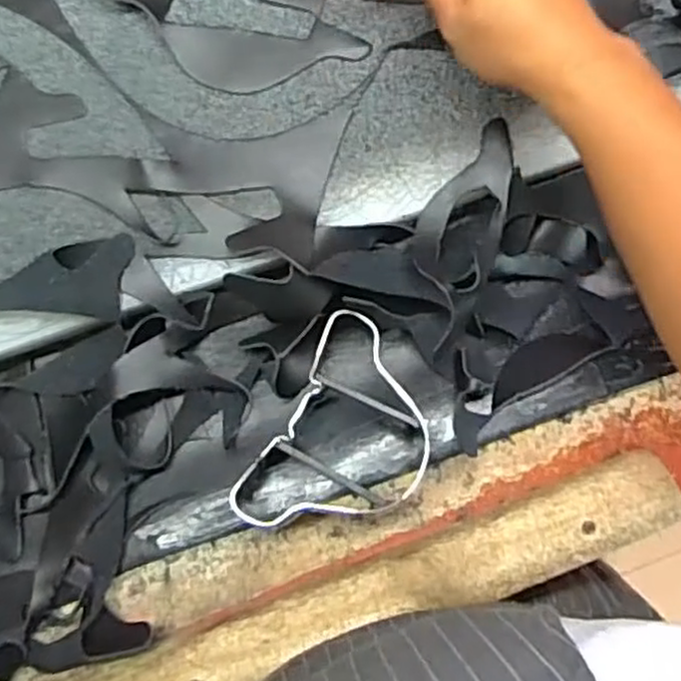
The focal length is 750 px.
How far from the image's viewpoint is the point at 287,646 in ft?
1.401

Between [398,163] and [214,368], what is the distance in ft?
0.569

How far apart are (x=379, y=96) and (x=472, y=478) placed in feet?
0.801

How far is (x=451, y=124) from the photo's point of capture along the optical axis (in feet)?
1.497

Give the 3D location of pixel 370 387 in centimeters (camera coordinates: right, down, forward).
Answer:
(1.9, 2.9, 48.1)

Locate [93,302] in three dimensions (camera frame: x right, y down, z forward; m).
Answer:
(-0.143, -0.023, 0.436)

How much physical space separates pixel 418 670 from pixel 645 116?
0.864ft

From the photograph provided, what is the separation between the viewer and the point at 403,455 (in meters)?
0.468

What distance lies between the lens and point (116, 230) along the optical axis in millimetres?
443

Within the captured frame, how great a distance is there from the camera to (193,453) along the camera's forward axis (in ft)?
1.553

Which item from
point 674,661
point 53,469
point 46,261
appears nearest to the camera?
point 674,661

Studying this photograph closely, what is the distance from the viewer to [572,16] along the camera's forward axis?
35.6 cm

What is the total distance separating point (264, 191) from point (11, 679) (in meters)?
0.316

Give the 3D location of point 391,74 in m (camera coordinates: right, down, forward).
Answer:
(0.032, -0.169, 0.456)

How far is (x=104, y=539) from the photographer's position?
45.6cm

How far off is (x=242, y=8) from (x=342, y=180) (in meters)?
0.128

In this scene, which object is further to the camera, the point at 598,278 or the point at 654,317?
the point at 598,278

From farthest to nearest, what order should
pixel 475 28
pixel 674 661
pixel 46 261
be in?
pixel 46 261
pixel 475 28
pixel 674 661

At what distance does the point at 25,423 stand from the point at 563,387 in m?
0.333

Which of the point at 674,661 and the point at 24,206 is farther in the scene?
the point at 24,206

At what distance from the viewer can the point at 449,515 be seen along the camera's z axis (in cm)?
46.8

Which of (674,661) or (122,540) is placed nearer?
(674,661)

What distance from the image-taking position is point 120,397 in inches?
17.59
